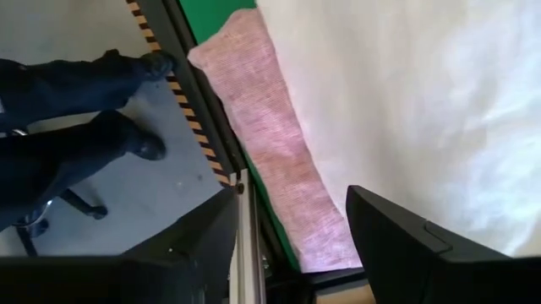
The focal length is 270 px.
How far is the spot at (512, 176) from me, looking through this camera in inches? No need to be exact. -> 7 inches
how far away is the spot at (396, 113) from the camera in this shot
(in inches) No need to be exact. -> 7 inches
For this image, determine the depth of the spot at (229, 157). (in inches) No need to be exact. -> 10 inches
